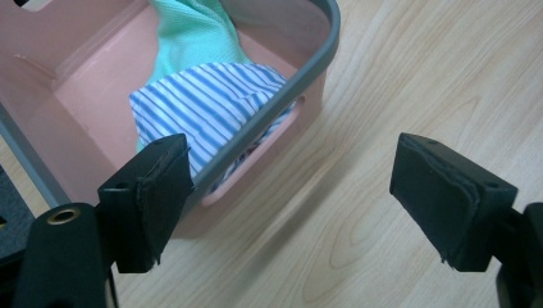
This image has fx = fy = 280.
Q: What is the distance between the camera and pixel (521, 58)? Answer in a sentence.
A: Pixel (521, 58) lies at roughly 8.8 inches from the camera.
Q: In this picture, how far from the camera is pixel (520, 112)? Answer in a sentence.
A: From where the picture was taken, pixel (520, 112) is about 8.4 inches away.
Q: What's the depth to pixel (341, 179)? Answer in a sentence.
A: The depth of pixel (341, 179) is 8.5 inches.
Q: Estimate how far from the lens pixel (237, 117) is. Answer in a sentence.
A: Along the camera's viewing axis, pixel (237, 117) is 7.8 inches out.
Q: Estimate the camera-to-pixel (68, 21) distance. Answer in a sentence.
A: Measured from the camera, pixel (68, 21) is 11.0 inches away.
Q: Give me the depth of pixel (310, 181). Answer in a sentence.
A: Pixel (310, 181) is at a depth of 8.7 inches.
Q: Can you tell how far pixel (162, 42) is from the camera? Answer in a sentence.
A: The distance from the camera to pixel (162, 42) is 10.6 inches.
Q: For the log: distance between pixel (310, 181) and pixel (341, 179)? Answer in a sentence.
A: Measured point to point, pixel (310, 181) and pixel (341, 179) are 0.9 inches apart.
